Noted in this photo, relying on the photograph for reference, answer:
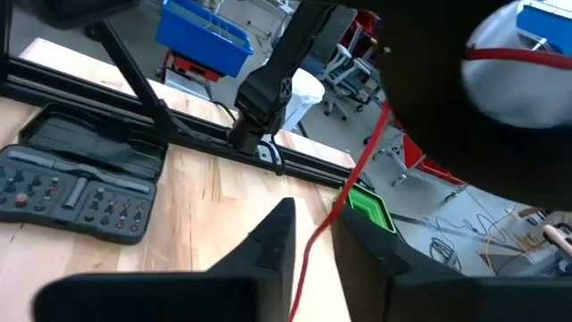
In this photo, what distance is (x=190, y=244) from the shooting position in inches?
14.27

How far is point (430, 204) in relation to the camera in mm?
3241

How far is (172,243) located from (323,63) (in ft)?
9.11

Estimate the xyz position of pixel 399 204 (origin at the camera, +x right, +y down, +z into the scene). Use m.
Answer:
(1.073, 0.402, 2.779)

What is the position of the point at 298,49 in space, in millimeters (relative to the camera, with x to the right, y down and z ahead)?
(17, -171, 438)

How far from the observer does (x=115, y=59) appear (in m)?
0.37

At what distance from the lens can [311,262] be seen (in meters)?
0.46

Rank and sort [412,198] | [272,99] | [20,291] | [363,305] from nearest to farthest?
[363,305] < [20,291] < [272,99] < [412,198]

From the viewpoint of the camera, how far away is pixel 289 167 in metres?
0.60

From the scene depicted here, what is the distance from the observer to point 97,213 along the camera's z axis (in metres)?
0.31

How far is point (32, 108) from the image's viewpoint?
37.9cm

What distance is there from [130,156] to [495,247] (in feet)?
13.23

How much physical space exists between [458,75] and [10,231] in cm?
37.3

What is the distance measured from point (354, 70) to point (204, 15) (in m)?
2.19

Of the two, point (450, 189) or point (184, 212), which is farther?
point (450, 189)

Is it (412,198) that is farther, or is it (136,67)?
(412,198)

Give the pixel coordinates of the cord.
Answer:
(358, 170)

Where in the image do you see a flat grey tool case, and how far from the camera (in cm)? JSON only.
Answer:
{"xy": [80, 193], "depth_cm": 31.1}

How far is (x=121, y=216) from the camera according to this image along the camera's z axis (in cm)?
31.9
